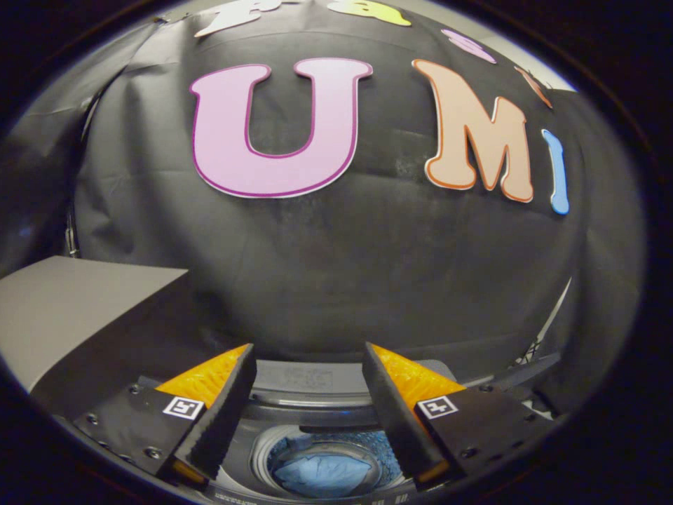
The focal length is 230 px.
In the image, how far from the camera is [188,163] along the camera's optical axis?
289mm

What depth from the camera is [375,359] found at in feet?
0.386

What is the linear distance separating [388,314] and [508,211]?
343 millimetres

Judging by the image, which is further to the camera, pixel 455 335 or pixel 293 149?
pixel 455 335

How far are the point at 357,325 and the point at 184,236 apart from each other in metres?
0.356

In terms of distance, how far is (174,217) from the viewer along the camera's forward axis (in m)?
0.312

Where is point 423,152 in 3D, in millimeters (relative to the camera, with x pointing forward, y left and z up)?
(317, -142, 183)

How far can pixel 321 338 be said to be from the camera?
0.405 metres

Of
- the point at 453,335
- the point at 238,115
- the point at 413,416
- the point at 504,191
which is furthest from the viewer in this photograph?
the point at 453,335

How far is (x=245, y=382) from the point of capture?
0.101 meters

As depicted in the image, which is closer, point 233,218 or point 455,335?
point 233,218

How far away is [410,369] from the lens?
0.104 meters

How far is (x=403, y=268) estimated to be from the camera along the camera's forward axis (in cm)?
37.7

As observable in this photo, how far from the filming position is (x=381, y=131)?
30.2cm

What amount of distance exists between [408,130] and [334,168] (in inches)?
5.64

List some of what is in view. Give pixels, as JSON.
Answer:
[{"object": "flat grey panel", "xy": [65, 315]}, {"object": "crumpled pale-blue cloth garment", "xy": [324, 473]}, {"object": "top-loading grey washing machine", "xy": [310, 410]}]

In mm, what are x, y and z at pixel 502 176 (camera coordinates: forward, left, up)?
(334, -324, 170)

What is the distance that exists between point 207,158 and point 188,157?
0.037 m
